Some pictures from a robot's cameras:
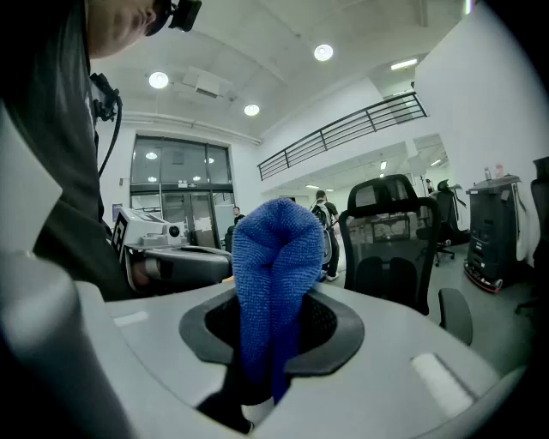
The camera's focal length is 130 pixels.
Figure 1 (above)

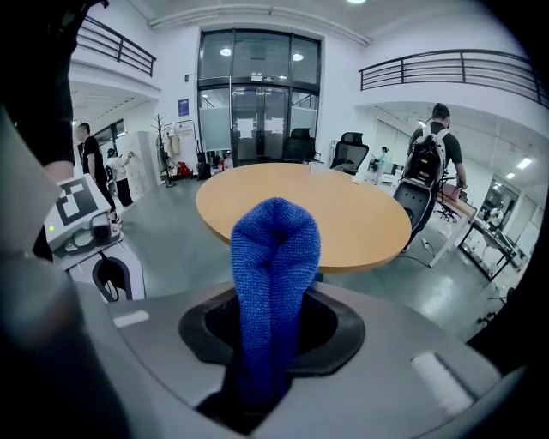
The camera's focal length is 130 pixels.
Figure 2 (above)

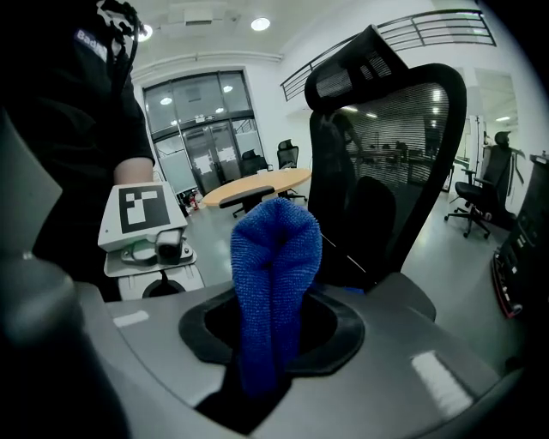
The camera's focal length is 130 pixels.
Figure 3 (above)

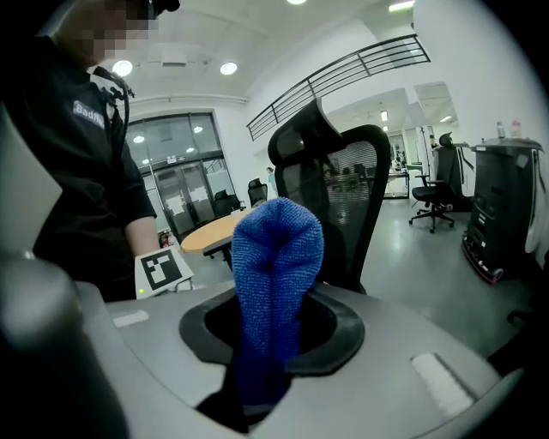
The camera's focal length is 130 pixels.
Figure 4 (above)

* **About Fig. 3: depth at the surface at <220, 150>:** 13 ft.
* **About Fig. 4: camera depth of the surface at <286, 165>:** 2 ft.
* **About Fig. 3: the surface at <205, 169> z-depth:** 13 ft.
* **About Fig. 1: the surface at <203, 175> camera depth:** 14 ft.
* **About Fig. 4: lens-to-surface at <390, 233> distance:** 5 ft.
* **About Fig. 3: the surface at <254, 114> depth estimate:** 13 ft.
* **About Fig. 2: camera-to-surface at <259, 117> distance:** 10 ft.
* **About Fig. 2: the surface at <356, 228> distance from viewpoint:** 1 ft.
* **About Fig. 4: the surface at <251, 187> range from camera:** 9 ft.
